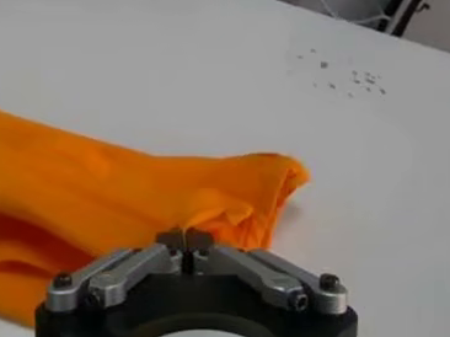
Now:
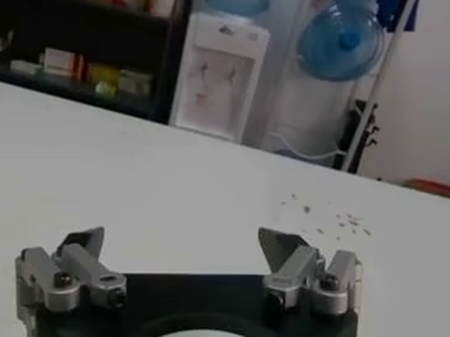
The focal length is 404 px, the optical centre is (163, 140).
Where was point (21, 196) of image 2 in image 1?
[31, 38]
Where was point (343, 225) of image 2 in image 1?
[358, 82]
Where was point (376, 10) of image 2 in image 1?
out of view
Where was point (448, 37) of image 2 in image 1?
out of view
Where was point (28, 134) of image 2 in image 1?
out of view
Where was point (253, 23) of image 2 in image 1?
out of view
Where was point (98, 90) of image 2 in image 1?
out of view
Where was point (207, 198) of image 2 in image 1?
[219, 49]
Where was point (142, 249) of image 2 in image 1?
[146, 92]
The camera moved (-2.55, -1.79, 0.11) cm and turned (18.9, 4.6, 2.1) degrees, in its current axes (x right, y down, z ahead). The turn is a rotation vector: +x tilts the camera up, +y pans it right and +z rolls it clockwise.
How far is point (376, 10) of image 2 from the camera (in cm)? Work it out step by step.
In image 1: out of view, so can't triangulate
Depth by eye ≈ 146.9 cm
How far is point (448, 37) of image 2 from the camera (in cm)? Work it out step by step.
In image 1: out of view, so can't triangulate
Depth by eye ≈ 167.7 cm
